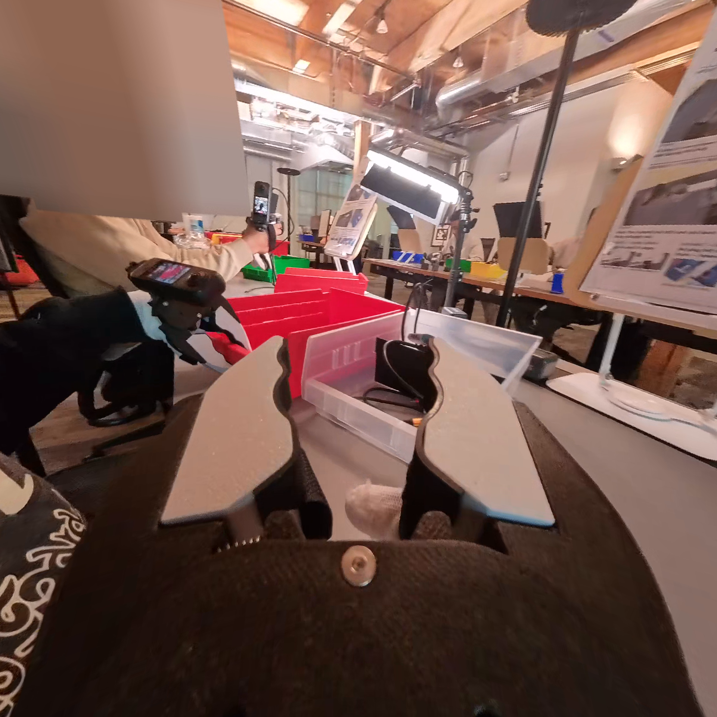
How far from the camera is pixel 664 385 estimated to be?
2.12 meters

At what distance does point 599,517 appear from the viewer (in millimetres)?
61

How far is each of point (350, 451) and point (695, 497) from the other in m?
0.36

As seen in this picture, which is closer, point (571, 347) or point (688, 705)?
point (688, 705)

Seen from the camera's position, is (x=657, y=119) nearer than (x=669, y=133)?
No

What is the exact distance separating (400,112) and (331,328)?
19.364 feet

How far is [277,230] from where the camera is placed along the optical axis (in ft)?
3.00

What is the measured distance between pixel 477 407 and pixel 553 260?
3.05 meters

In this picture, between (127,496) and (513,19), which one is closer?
(127,496)

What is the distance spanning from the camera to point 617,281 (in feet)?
1.55

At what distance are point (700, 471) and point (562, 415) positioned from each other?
0.470 ft

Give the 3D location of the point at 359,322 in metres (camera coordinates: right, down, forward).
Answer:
(0.002, -0.054, 0.450)

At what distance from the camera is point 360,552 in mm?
52

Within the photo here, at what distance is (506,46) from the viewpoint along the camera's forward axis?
10.085 feet

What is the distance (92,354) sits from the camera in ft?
1.22

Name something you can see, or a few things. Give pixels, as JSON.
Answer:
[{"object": "clear bin", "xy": [360, 411]}, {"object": "black cables", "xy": [385, 389]}]

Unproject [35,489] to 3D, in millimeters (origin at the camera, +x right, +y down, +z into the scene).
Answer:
(-225, 92, 210)

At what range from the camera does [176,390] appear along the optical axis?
41.5 centimetres
